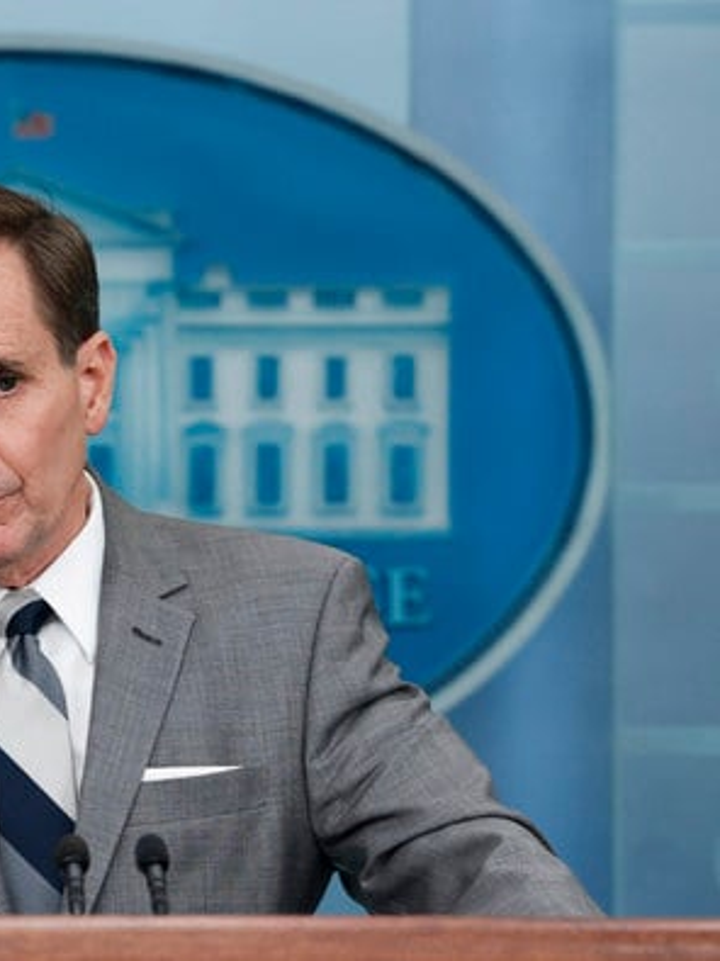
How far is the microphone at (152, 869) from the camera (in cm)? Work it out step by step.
Edges: (149, 833), (159, 915)
True span across the view ≈ 4.7 cm
Span in the image = √((159 − 149)² + (915 − 833)²) = 83 px
Focal length ≈ 6000 px
Depth = focal length × true span ÷ span in the image = 6000 × 4.7 ÷ 83 = 339.8 cm
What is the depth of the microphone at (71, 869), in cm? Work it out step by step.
Edges: (73, 833), (73, 915)
True span across the view ≈ 4.6 cm
Span in the image = 915 − 833 = 82 px
Depth = focal length × true span ÷ span in the image = 6000 × 4.6 ÷ 82 = 336.6 cm
